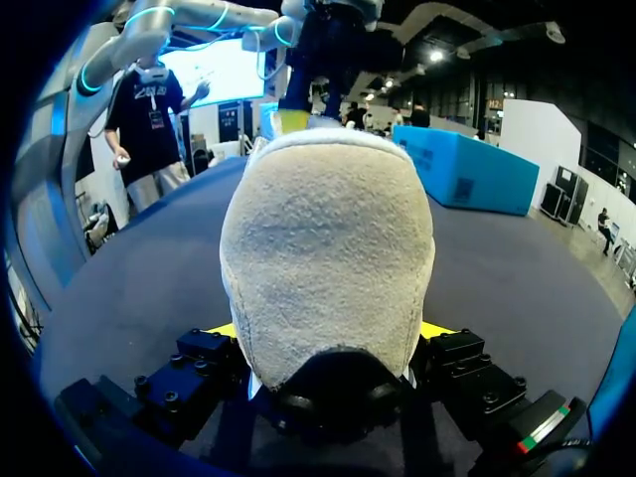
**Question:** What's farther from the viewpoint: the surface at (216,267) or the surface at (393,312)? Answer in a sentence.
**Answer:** I think the surface at (216,267).

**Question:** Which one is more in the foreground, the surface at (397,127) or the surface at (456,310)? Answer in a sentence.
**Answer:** The surface at (456,310) is the nearer one.

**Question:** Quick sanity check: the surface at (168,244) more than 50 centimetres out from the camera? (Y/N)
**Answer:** N

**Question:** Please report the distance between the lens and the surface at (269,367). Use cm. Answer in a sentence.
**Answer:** The depth is 6.0 centimetres.

